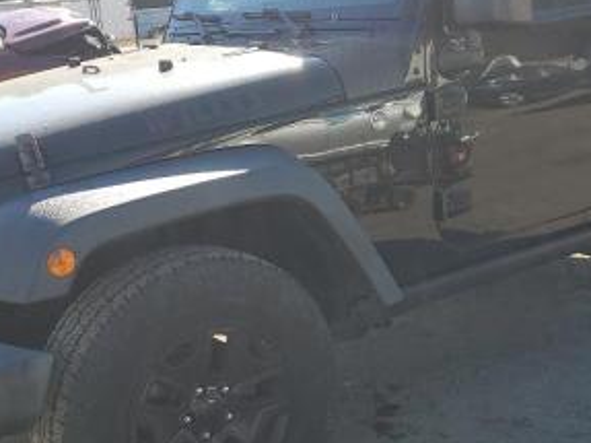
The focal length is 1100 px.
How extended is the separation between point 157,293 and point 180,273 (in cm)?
9

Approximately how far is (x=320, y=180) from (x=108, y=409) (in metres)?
0.90

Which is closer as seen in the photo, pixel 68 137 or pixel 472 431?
pixel 68 137

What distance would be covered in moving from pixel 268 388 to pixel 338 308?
21.7 inches

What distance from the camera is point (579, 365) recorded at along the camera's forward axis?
439 centimetres

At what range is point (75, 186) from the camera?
9.69 feet

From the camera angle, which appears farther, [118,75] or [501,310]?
[501,310]

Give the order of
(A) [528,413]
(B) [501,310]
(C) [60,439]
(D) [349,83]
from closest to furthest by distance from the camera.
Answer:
(C) [60,439]
(D) [349,83]
(A) [528,413]
(B) [501,310]

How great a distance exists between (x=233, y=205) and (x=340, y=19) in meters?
0.93

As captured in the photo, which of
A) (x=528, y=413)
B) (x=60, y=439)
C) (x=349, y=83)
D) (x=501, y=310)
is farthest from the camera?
(x=501, y=310)

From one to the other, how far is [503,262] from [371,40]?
941 millimetres

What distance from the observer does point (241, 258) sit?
3041mm

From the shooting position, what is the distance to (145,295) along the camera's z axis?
9.36ft

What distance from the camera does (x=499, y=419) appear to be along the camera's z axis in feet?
13.0

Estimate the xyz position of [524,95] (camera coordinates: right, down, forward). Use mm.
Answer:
(790, -434, 3778)

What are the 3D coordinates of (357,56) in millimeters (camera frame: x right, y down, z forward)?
(194, -516, 3446)

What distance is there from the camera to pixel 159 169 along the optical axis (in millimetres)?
3031

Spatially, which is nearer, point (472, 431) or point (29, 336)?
point (29, 336)

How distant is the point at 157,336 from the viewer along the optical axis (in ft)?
9.42

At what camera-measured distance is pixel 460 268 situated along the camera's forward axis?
3.75 meters

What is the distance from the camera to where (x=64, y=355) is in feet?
9.21

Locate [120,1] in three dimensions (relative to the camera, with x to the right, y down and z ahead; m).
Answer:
(-4.73, -5.96, 30.08)

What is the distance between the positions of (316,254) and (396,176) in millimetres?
359
